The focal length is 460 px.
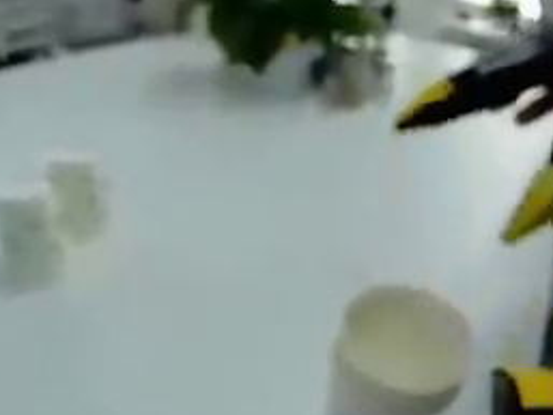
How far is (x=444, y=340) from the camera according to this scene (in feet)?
0.74

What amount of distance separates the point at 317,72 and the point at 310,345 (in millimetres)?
705

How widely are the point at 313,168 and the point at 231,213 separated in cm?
16.4

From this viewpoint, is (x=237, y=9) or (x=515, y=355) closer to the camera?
(x=515, y=355)

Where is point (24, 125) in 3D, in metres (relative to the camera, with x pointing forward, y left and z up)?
(0.664, 0.411, 0.132)

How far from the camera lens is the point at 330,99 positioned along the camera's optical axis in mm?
892

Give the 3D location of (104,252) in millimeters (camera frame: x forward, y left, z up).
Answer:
(410, 161, -44)

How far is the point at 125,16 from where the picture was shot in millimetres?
2850

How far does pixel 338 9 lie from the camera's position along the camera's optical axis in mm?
784

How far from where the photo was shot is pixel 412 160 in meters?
0.67

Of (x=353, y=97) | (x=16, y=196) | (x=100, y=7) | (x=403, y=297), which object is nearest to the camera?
(x=403, y=297)

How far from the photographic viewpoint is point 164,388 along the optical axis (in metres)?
0.29

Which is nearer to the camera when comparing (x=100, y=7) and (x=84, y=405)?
(x=84, y=405)

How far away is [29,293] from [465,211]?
496 mm

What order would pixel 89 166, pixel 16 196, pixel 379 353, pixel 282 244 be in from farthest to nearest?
pixel 282 244, pixel 89 166, pixel 16 196, pixel 379 353

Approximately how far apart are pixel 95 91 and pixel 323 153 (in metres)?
0.49

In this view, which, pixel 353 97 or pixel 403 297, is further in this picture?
pixel 353 97

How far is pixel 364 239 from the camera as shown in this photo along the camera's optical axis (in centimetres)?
47.7

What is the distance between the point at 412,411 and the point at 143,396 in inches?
7.00

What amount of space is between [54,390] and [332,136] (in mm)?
566

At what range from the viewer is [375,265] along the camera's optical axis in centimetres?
43.7

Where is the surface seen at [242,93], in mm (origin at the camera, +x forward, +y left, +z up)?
(889, 66, 225)

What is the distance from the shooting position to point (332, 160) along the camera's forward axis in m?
0.65
